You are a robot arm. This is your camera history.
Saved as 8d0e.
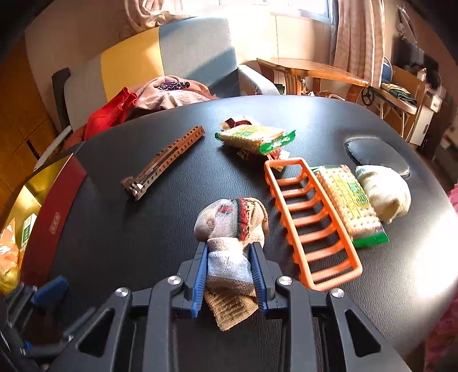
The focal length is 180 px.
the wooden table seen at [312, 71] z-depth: 0.554 m.
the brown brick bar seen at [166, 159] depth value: 0.223 m.
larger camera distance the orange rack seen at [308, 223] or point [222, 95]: Point [222, 95].
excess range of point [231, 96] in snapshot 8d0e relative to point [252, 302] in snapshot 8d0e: 0.726 m.
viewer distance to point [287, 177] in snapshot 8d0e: 0.203 m.
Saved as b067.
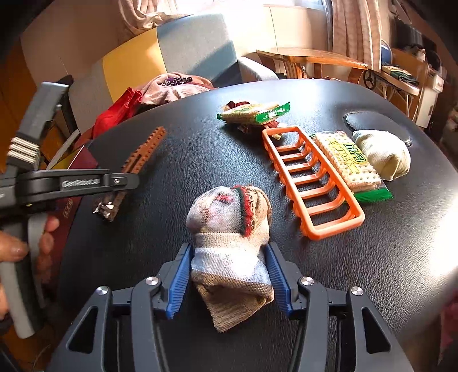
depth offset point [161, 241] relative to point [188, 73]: -0.578 m.
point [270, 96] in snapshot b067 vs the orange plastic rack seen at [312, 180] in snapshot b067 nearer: The orange plastic rack seen at [312, 180] in snapshot b067.
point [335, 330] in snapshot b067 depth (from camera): 0.080 m.
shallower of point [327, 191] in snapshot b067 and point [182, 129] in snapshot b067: Point [327, 191] in snapshot b067.
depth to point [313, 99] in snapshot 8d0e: 0.372 m.
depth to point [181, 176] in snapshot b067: 0.206 m.
